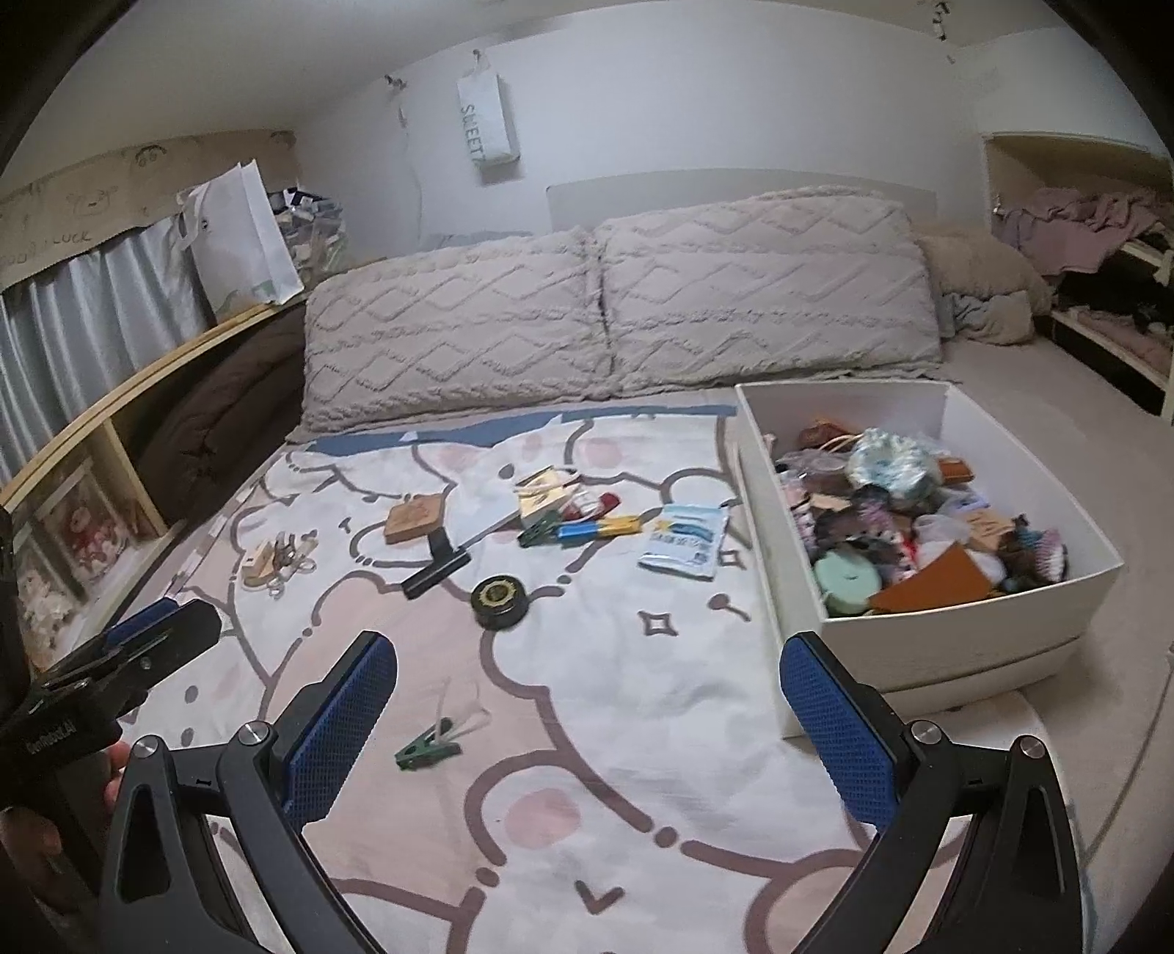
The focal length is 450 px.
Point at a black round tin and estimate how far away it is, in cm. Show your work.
Position in the image: (499, 596)
Edge pixels: (473, 611), (526, 593)
Apparent size = sqrt((526 - 473)^2 + (611 - 593)^2) = 56 px
Real size: about 4.8 cm
Depth = focal length * real size / apparent size = 450 * 4.8 / 56 = 38.6 cm
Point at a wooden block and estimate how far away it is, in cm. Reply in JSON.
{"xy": [414, 519], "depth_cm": 51.1}
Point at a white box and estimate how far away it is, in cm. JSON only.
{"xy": [932, 646], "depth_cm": 18.5}
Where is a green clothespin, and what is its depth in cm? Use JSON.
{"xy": [428, 750], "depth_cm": 26.5}
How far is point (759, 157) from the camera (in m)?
0.894
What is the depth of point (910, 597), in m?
0.216
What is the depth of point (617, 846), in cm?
20.6
